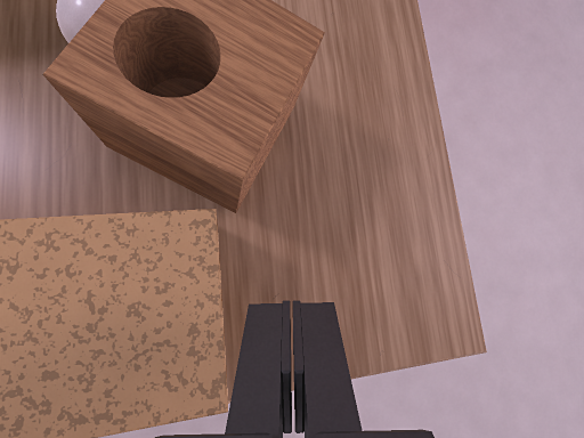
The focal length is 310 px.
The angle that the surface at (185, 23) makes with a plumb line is 0°.
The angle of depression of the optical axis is 74°.
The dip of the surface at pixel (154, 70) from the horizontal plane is 90°.
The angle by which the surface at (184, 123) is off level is 0°.
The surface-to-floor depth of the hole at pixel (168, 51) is 4.6 cm.
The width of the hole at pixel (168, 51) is 3.9 cm.
